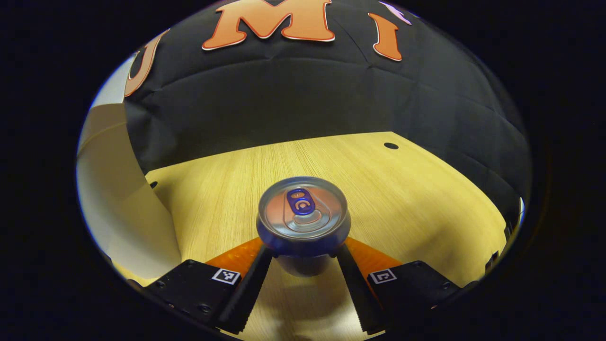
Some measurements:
closer to camera (the pop can @ x=303, y=216 vs pixel x=428, y=159) ... pop can @ x=303, y=216
direct distance the light wood-grain bench @ x=402, y=189–the pop can @ x=303, y=216 (meters) ... 0.302
the light wood-grain bench @ x=402, y=189 camera depth (meters) ... 0.292
pixel x=229, y=76 z distance from camera (meters) ... 0.311
which nearer pixel x=236, y=228 vs pixel x=245, y=189 ... pixel x=236, y=228
